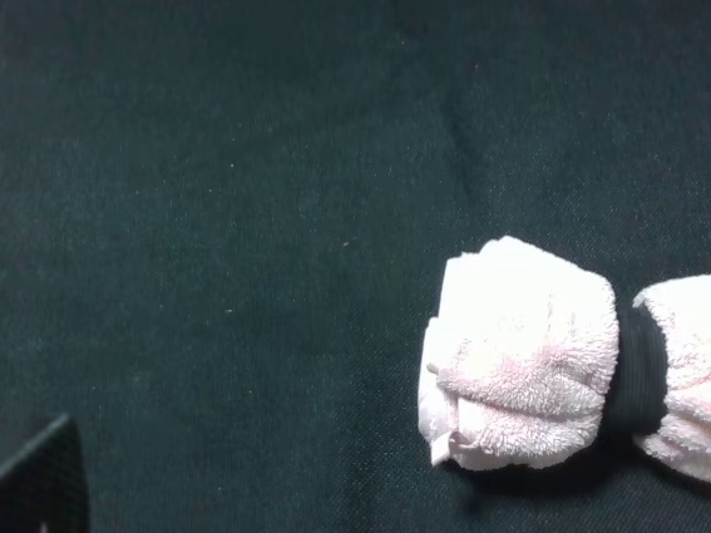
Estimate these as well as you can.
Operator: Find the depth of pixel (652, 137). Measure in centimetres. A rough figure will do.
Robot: Approx. 46 centimetres
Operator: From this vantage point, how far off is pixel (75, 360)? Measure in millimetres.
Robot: Approx. 385 millimetres
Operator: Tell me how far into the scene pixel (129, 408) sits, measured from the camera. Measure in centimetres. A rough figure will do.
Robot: Approx. 37 centimetres
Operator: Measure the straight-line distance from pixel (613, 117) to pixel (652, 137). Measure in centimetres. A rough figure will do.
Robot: Approx. 3 centimetres
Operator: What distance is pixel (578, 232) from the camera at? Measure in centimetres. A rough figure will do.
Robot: Approx. 42 centimetres
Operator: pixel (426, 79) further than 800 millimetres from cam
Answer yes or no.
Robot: No
